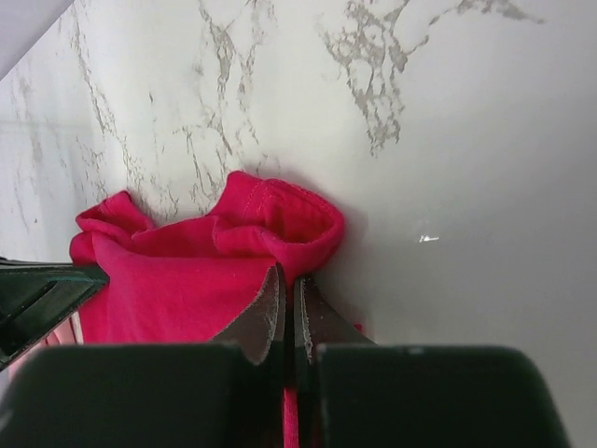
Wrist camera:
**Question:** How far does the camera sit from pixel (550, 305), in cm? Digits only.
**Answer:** 9.8

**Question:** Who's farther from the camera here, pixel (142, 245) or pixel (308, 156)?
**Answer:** pixel (142, 245)

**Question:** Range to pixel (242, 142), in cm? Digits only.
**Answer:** 17.0

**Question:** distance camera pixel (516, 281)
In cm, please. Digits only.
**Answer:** 10.3

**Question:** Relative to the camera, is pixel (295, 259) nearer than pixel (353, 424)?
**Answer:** no

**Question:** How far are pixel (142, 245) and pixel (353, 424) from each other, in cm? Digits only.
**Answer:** 20.9

